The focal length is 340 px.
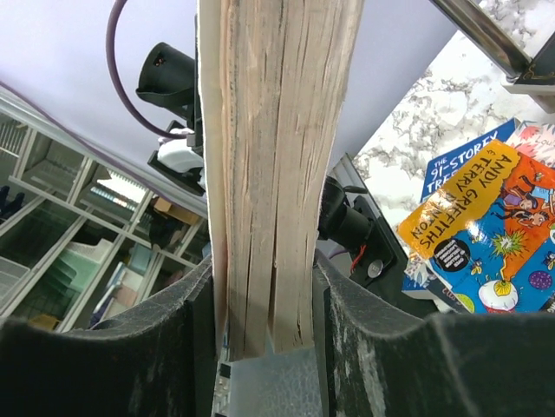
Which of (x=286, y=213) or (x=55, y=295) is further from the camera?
(x=55, y=295)

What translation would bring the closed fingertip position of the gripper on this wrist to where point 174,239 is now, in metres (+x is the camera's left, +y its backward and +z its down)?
(0.774, -2.362, 0.190)

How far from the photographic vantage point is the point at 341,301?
0.086m

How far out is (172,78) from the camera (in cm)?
31.6

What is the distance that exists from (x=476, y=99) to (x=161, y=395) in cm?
57.6

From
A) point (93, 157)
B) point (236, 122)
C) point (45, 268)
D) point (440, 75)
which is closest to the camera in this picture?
point (236, 122)

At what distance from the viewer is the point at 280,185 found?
10.7cm

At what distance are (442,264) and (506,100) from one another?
0.285 m

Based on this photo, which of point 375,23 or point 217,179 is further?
point 375,23

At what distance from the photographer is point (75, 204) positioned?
2438 mm

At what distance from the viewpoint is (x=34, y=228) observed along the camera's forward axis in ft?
7.593

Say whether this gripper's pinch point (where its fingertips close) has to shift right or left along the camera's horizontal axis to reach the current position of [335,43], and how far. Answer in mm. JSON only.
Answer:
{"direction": "right", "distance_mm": 21}

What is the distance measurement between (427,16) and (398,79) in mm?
125

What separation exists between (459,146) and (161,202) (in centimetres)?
208.8

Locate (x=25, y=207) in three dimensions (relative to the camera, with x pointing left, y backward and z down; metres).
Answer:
(1.744, -2.300, -0.026)

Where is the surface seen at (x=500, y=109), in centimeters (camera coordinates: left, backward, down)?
(-29.5, -45.0, -13.6)

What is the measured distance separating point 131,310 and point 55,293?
247.3 centimetres

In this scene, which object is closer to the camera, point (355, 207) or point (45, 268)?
point (355, 207)

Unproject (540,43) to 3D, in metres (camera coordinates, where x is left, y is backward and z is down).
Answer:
(-0.264, -0.341, -0.169)

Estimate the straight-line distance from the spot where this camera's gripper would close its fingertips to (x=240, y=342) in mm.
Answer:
39

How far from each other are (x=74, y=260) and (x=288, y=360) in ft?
7.152

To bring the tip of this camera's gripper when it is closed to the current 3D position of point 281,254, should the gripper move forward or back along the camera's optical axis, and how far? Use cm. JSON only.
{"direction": "back", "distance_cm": 3.5}

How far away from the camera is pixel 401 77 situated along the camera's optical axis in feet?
2.379

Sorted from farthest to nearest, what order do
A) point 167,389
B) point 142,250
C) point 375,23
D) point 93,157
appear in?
point 142,250 → point 93,157 → point 375,23 → point 167,389

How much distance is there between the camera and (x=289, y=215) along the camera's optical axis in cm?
11.1

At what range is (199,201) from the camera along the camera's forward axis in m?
0.822

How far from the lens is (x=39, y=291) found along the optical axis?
6.685ft
